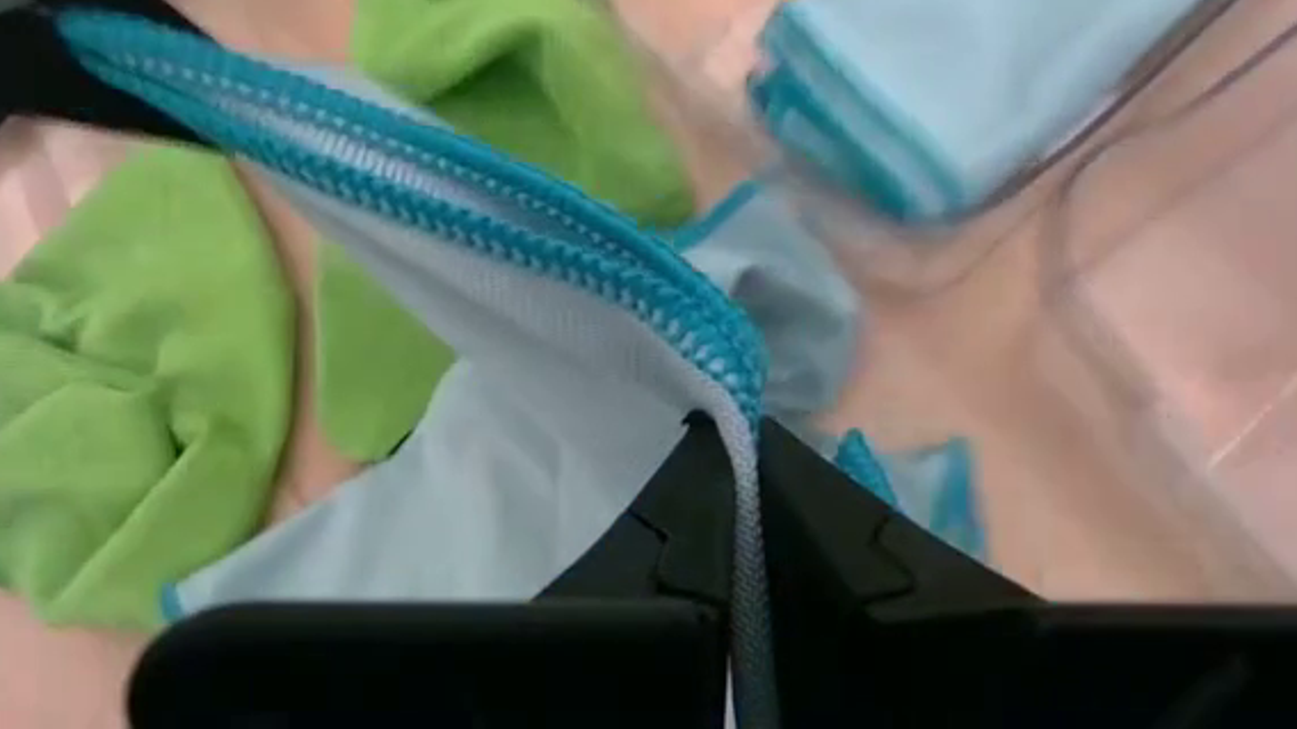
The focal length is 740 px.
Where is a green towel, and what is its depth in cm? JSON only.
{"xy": [119, 353], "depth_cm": 30.9}
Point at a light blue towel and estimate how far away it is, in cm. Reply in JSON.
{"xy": [957, 44], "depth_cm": 24.9}
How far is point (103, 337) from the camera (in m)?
0.310
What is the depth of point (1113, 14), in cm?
24.1
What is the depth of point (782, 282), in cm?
25.8
